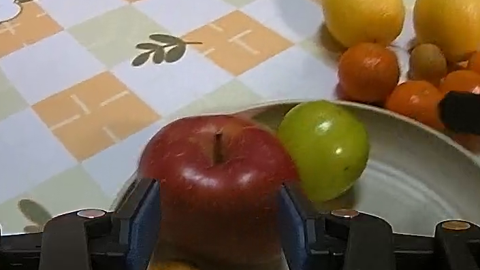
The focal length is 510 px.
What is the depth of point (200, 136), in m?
0.191
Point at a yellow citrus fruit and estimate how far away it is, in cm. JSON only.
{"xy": [363, 6], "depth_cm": 30.8}
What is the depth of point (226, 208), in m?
0.174
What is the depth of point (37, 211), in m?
0.231
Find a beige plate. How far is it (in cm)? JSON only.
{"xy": [421, 181], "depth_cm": 24.5}
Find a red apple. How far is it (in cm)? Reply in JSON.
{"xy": [220, 169], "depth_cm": 17.8}
